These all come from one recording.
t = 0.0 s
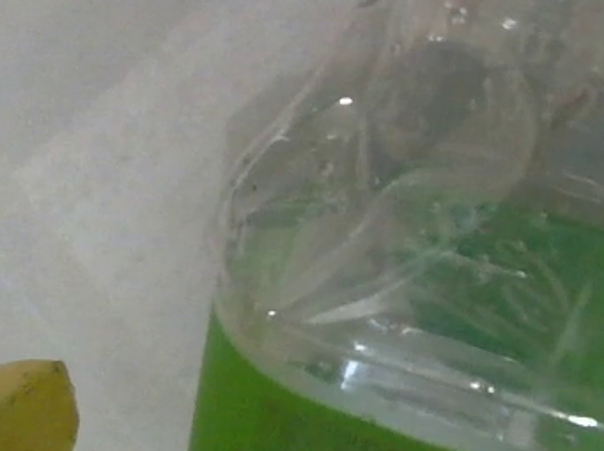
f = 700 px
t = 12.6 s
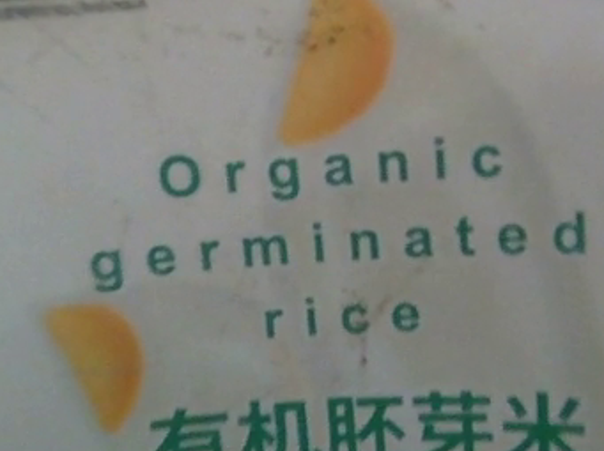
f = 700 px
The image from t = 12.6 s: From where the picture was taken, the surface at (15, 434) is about 0.07 meters away.
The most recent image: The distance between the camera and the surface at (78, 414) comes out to 0.07 meters.
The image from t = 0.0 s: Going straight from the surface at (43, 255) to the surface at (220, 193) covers 0.04 meters.
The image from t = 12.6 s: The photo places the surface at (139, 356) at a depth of 0.07 meters.
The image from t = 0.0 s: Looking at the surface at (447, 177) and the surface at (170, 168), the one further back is the surface at (170, 168).
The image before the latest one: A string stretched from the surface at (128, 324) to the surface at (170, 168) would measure 0.03 meters.
